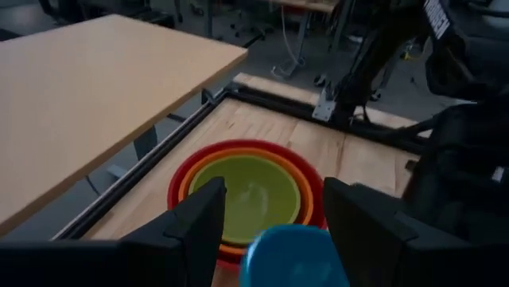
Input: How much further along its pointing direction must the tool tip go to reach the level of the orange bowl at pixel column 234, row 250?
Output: 18.6 cm or so.
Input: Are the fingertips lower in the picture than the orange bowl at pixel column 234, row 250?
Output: No.
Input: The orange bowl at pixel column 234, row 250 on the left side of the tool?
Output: yes
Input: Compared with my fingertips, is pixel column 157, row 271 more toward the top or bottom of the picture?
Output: Pixel column 157, row 271 is nearer the bottom of the picture than the fingertips.
